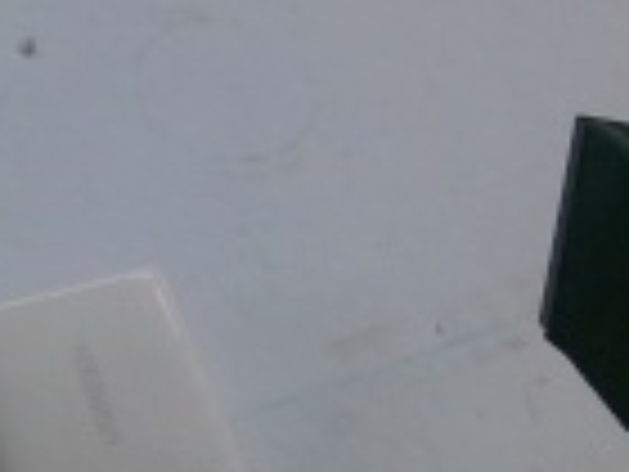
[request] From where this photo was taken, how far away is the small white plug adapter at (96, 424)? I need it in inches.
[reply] It's 6.9 in away.
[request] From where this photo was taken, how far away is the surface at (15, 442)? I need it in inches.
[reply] It's 6.7 in away.
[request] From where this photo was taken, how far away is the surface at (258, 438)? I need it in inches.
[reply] It's 8.4 in away.
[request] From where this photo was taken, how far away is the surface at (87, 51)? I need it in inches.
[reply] It's 10.0 in away.
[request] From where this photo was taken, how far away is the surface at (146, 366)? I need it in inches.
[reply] It's 7.3 in away.
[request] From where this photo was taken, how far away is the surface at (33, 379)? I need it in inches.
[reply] It's 7.0 in away.
